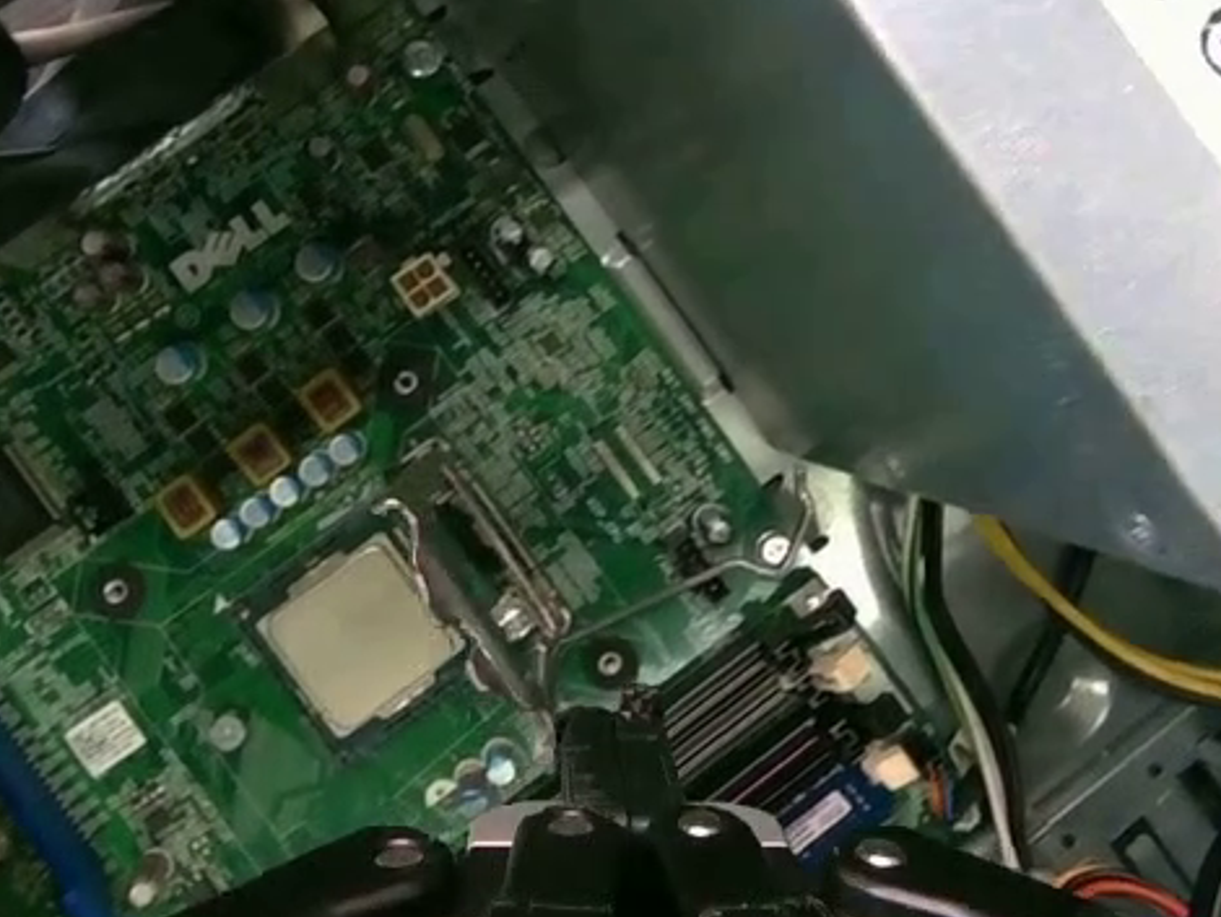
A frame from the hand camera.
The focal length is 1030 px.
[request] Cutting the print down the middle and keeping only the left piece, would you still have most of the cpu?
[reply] yes
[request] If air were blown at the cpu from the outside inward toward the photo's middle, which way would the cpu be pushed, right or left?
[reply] right
